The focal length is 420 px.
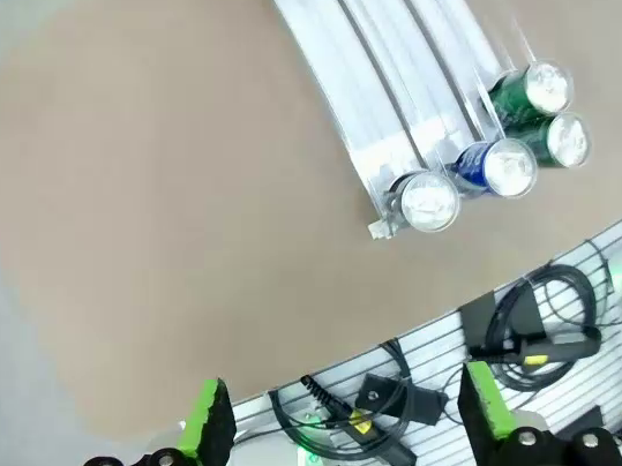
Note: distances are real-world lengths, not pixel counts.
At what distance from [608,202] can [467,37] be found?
0.954 ft

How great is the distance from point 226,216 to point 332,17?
0.264 meters

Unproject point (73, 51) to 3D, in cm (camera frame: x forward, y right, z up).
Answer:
(45.5, -31.4, 24.5)

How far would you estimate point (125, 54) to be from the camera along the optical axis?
0.456 meters

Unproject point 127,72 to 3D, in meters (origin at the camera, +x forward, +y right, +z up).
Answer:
(0.459, -0.227, 0.202)

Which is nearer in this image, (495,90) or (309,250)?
(495,90)

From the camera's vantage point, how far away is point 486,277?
48.2cm

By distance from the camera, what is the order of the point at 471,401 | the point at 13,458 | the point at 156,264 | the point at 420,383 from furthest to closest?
the point at 13,458 > the point at 420,383 > the point at 156,264 > the point at 471,401

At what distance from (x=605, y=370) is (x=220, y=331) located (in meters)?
0.719

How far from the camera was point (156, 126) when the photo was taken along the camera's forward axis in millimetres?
467

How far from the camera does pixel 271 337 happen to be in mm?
494

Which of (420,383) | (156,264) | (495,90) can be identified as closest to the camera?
(495,90)

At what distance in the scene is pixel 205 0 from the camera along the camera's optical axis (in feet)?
1.470

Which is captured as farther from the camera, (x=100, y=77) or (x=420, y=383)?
(x=420, y=383)

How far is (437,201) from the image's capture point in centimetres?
34.8

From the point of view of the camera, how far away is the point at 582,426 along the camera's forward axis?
641mm

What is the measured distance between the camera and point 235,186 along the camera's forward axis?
474 mm

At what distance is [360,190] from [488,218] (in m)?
0.161

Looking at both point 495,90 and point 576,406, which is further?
point 576,406

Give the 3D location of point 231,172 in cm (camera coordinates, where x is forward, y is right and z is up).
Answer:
(47.2, -9.1, 7.0)

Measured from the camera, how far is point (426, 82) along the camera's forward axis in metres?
0.451

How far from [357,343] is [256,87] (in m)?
0.326

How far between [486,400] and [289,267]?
1.264 feet
